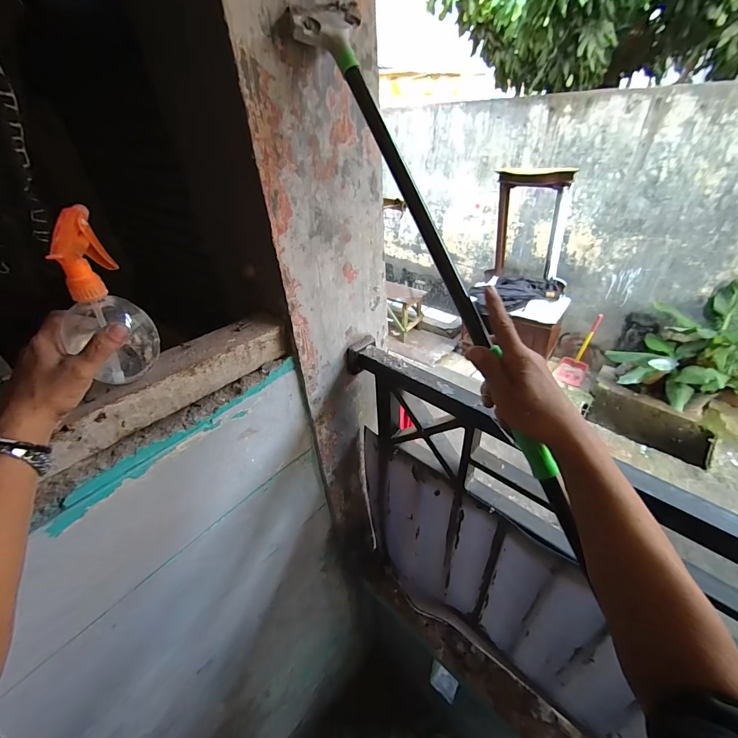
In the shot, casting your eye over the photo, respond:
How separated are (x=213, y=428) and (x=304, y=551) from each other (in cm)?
49.3

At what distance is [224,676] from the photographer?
78.2 centimetres

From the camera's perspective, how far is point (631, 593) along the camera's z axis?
29.3 centimetres

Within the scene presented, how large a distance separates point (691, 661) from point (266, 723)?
4.306 feet

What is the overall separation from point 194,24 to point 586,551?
847mm

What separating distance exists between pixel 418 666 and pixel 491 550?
1.244m

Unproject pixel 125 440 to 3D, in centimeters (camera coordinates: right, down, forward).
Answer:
(-31.6, 9.3, 44.6)

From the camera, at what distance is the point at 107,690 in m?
0.551

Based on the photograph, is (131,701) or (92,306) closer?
(92,306)

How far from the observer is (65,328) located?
38.3 centimetres

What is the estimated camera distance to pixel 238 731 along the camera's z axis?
93.5 centimetres

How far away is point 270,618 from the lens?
0.842 m

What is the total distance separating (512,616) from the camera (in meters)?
0.701

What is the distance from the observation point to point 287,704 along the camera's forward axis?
1118mm

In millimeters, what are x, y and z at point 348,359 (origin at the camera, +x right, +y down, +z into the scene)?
(-39, -18, 657)

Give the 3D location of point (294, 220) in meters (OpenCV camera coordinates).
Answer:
(-0.102, -0.203, 0.469)

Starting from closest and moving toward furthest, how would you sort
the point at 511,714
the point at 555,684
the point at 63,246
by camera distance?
the point at 63,246 → the point at 555,684 → the point at 511,714

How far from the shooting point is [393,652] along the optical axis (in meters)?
1.512

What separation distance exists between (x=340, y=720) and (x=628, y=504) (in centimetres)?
180.3

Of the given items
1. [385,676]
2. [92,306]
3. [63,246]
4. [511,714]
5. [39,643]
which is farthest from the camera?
[385,676]

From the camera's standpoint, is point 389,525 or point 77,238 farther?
point 389,525

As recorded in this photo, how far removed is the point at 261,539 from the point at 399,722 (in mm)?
1388

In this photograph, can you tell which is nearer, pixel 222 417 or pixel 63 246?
pixel 63 246
